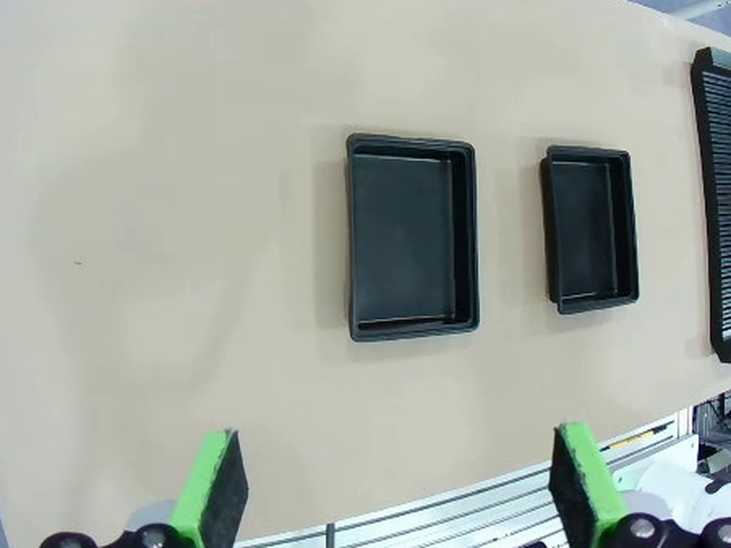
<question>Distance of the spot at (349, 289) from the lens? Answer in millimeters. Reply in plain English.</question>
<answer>From the lens, the spot at (349, 289) is about 532 mm away.</answer>
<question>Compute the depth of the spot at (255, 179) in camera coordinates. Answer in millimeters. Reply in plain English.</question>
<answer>The spot at (255, 179) lies at roughly 518 mm from the camera.</answer>
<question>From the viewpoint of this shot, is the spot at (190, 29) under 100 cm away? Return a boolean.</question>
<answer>true</answer>
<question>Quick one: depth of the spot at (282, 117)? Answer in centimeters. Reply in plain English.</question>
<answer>The spot at (282, 117) lies at roughly 52.6 cm from the camera.</answer>
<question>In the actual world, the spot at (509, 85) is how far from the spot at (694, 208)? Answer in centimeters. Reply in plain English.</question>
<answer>The estimated distance from the spot at (694, 208) to the spot at (509, 85) is 37.1 cm.</answer>
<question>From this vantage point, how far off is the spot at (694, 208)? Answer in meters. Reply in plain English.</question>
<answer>The z-distance from the camera to the spot at (694, 208) is 0.764 m.</answer>
